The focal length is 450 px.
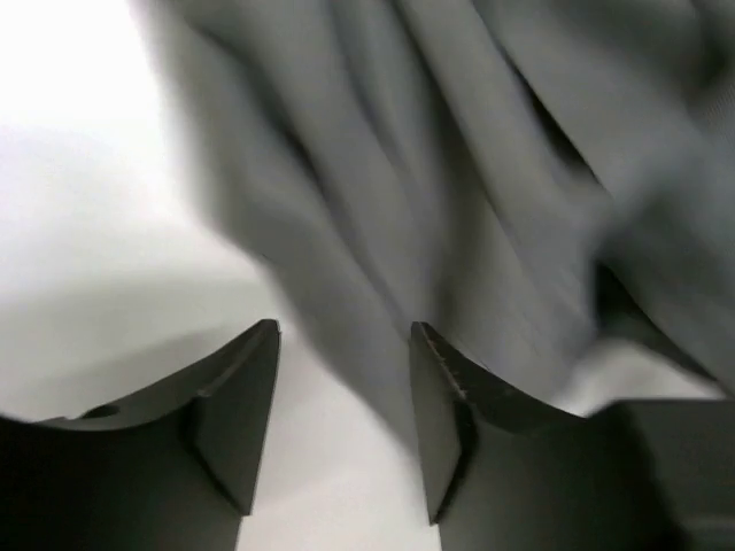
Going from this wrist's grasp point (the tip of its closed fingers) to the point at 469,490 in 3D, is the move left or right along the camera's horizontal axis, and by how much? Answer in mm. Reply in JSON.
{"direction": "right", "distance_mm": 22}

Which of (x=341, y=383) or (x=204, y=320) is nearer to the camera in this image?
(x=204, y=320)

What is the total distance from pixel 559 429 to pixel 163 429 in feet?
0.177

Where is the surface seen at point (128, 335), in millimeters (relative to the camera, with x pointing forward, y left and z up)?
(179, 92, -22)

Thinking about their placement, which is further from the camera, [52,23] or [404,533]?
[404,533]

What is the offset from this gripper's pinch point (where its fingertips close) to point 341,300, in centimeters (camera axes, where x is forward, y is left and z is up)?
(6.0, 0.3, 0.7)

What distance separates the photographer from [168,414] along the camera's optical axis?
0.072m

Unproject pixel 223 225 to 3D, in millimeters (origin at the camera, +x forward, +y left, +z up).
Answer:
(189, 57, 23)

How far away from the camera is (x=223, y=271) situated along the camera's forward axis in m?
0.193

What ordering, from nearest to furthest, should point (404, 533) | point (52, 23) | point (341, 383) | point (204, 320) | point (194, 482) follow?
point (194, 482)
point (52, 23)
point (204, 320)
point (341, 383)
point (404, 533)

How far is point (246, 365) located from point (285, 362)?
0.358 ft

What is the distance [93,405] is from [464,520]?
0.161 metres

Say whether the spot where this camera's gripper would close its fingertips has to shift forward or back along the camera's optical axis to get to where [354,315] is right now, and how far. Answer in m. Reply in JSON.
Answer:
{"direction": "forward", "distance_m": 0.065}

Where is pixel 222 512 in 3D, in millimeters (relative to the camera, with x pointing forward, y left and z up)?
(92, 28, -48)

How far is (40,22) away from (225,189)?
79 mm

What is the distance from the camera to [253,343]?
11.9 centimetres

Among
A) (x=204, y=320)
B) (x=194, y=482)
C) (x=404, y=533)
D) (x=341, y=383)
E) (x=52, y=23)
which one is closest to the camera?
(x=194, y=482)

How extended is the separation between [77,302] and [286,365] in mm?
93

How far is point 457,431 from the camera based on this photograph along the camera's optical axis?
76mm

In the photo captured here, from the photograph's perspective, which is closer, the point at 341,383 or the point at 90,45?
the point at 90,45

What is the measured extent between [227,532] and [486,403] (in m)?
0.062

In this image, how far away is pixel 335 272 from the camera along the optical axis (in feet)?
0.665

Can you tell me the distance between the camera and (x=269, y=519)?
230 millimetres

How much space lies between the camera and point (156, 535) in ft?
0.227

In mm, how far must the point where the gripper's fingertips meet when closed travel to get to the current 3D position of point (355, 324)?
68

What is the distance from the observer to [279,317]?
0.211 meters

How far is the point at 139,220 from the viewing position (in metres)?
0.173
